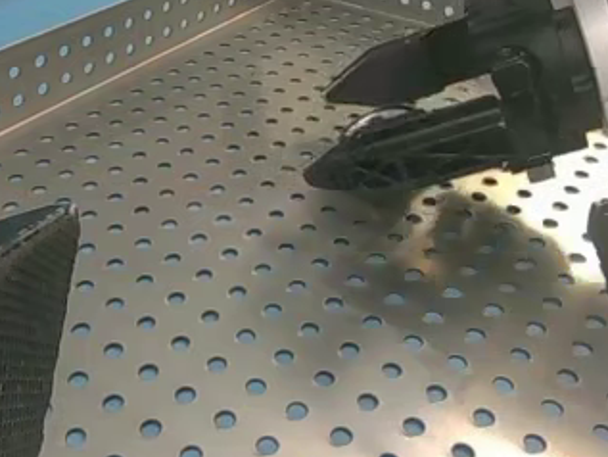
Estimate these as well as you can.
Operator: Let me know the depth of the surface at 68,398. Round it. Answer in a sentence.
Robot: The picture puts the surface at 68,398 at a depth of 22 centimeters.
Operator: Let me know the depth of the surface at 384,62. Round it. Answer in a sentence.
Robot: The picture puts the surface at 384,62 at a depth of 31 centimeters.
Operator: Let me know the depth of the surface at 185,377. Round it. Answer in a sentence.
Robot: The picture puts the surface at 185,377 at a depth of 23 centimeters.
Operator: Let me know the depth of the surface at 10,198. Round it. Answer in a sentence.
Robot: The picture puts the surface at 10,198 at a depth of 30 centimeters.
